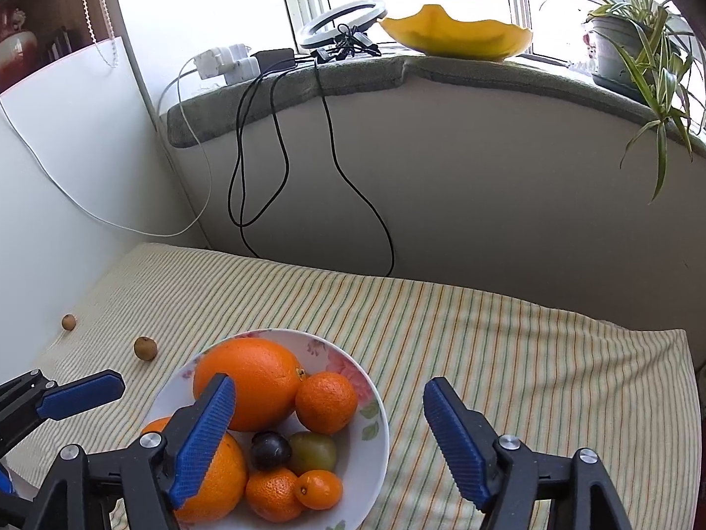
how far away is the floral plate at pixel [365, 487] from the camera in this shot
0.15 m or so.

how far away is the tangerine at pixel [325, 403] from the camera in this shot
0.17 m or so.

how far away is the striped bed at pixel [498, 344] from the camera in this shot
0.22 m or so.

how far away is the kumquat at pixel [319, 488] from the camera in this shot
0.14 m or so.

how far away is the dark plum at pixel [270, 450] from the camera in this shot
0.16 m or so.

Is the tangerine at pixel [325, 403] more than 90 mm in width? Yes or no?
no

